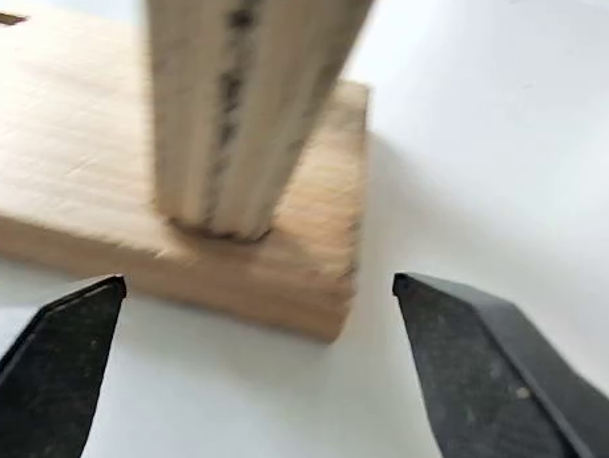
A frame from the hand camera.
**Question:** For this image, determine the depth of the spot at pixel (201, 120). Say it as you would aloud.
**Answer:** nine centimetres

**Question:** how far away is the spot at pixel (9, 288) from the camera in this shot
Say it as you would aloud.
**Answer:** twelve centimetres

**Question:** Quick one: the spot at pixel (177, 228) or the spot at pixel (456, 389), which is farther out from the camera?
**Answer:** the spot at pixel (177, 228)

**Question:** What's the range from the camera to the spot at pixel (319, 192)? Say it as you would aloud.
**Answer:** fifteen centimetres

**Question:** How far is the spot at pixel (1, 364) from me, looking through this camera? Say it as you would aloud.
**Answer:** six centimetres

**Question:** Determine the distance from the spot at pixel (228, 282) to the spot at pixel (319, 192). Say it as you would aloud.
**Answer:** five centimetres

**Question:** Determine the distance from the spot at pixel (177, 228) to the spot at pixel (456, 389). Say it as you would aloud.
**Answer:** nine centimetres

**Question:** I need the actual distance from the spot at pixel (9, 288) to the spot at pixel (201, 120), not the on-screen one. Say it as you would aloud.
**Answer:** eight centimetres

